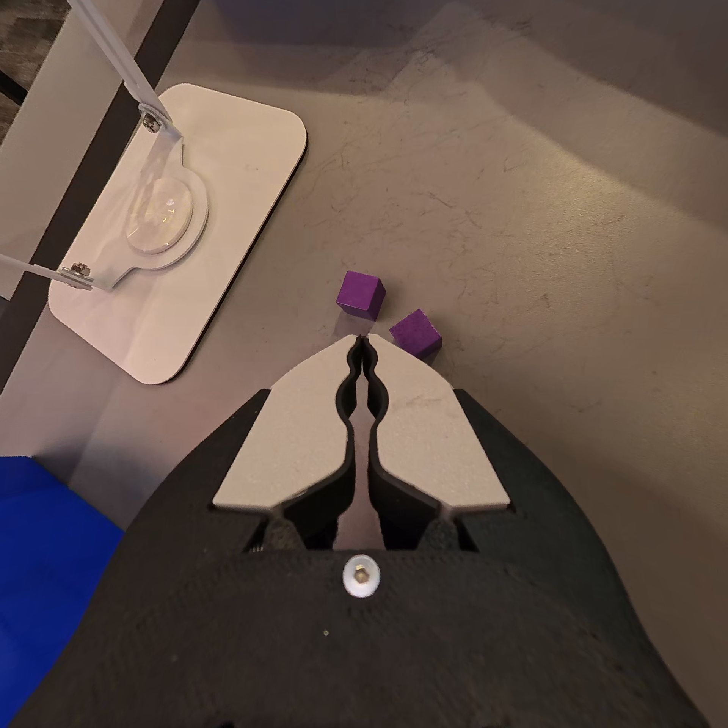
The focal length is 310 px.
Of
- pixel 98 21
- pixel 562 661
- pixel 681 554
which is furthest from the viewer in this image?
pixel 98 21

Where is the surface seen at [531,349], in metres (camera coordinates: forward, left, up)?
(0.162, -0.089, 0.008)

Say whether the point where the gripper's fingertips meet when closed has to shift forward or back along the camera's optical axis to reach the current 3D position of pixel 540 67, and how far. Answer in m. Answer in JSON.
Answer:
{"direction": "forward", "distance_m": 0.043}

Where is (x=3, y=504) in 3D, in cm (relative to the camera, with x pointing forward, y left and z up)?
(18.3, 21.6, -8.4)

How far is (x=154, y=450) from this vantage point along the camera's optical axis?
21.3 cm

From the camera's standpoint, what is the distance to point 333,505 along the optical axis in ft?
0.233

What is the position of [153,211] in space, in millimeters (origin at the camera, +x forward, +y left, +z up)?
(235, 162, 117)

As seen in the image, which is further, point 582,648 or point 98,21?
point 98,21

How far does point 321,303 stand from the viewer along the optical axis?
0.198 meters

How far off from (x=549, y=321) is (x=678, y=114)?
129 millimetres

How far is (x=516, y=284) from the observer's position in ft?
0.554

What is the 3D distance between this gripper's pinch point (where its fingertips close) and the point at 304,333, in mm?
68

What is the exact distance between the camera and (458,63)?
200mm

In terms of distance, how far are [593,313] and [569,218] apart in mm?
55

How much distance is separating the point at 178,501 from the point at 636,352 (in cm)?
19.5

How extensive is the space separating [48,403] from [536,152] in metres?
0.393

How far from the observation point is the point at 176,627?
43 mm

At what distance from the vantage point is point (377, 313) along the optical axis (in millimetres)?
186

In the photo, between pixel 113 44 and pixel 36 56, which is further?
pixel 36 56

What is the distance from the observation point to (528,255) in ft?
0.557

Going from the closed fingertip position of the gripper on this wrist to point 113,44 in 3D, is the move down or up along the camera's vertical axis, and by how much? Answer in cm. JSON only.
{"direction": "up", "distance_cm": 18.1}

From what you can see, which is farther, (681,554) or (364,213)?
(364,213)

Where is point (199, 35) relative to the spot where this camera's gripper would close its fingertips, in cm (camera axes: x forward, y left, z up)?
(12.9, 14.6, 28.2)

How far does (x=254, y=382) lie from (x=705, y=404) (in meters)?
0.236

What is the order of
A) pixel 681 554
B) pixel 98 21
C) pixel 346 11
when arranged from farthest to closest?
pixel 346 11 → pixel 98 21 → pixel 681 554

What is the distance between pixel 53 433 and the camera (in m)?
0.241

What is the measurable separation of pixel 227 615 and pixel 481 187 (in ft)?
0.715
